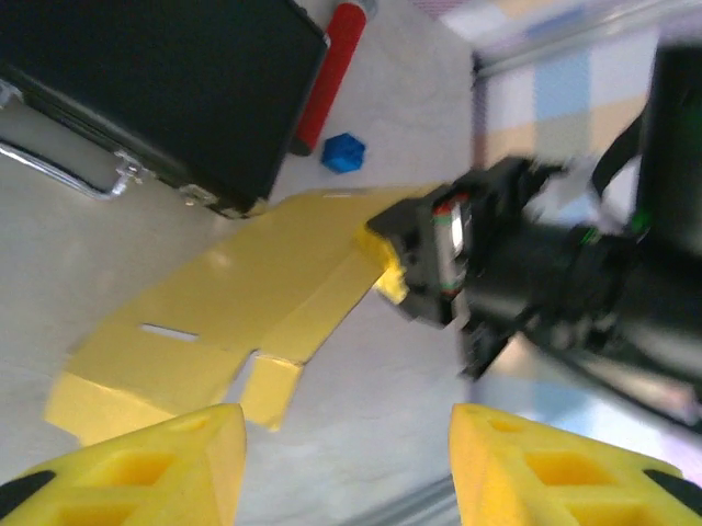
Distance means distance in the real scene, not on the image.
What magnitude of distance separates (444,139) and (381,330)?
1.055 ft

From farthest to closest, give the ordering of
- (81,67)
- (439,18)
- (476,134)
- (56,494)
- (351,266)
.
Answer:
(476,134) > (439,18) > (81,67) > (351,266) > (56,494)

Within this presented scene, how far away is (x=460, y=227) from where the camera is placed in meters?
0.183

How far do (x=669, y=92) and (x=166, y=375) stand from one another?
0.228 metres

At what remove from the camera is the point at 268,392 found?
184 mm

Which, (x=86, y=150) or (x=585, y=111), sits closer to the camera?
(x=86, y=150)

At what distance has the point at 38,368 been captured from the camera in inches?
12.40

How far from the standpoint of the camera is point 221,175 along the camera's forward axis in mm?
346

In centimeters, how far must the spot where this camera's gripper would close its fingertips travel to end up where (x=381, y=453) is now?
52.4

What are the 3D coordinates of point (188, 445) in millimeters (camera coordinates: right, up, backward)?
(-26, -30, -71)

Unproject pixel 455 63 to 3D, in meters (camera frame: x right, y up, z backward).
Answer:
(0.182, 0.330, -0.701)

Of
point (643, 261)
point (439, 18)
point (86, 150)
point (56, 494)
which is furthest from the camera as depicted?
point (439, 18)

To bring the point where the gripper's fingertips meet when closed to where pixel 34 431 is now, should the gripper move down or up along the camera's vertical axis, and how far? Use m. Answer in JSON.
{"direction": "down", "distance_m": 0.087}

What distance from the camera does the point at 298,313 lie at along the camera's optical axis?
21.4cm

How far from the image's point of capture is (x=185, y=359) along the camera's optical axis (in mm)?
214

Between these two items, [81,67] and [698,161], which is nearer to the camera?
[698,161]

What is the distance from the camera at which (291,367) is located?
0.184 m

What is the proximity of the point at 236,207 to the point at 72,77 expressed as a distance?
0.145 m

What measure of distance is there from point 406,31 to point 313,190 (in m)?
0.304

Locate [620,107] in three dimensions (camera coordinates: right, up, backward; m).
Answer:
(0.411, 0.234, -0.636)

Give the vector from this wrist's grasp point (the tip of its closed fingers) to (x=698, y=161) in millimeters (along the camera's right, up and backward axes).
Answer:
(101, 65, -30)

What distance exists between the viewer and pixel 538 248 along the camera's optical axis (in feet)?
0.593

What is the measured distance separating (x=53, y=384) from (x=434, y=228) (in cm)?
31.0

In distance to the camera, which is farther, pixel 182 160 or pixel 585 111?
pixel 585 111

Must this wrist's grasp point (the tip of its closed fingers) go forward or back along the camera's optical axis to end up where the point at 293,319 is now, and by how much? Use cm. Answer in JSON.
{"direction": "forward", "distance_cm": 11.8}

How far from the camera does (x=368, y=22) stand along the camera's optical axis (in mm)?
560

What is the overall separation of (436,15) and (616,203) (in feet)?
1.294
